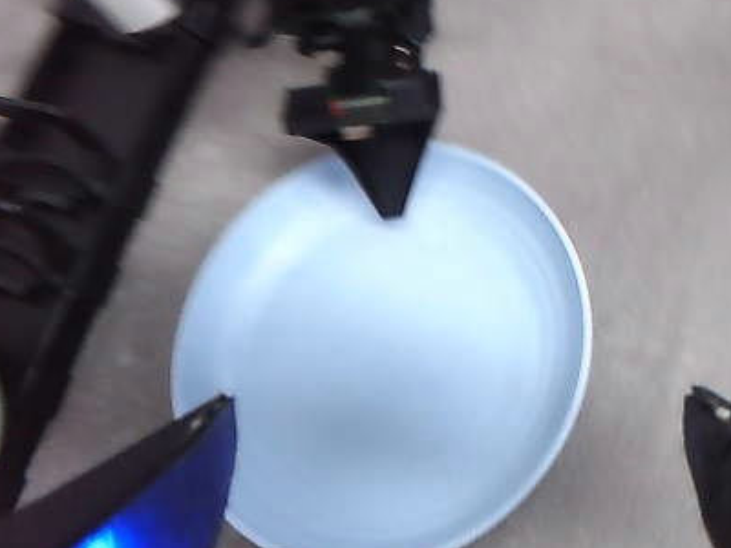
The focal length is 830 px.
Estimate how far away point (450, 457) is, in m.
0.366
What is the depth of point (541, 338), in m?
0.369
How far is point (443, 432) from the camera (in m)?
0.372
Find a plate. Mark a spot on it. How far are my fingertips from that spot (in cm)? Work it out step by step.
Where the fingertips would meet: at (461, 419), depth ≈ 13.3 cm
Plate: at (401, 360), depth ≈ 39.1 cm
Forward = object depth − fingertip depth = 39.1 − 13.3 = 25.8 cm
Right of the fingertips ≈ -2.9 cm
Down from the fingertips ≈ 2.5 cm
Straight-line distance = √(forward² + right² + down²) = √(25.8² + (-2.9)² + 2.5²) = 26.1 cm
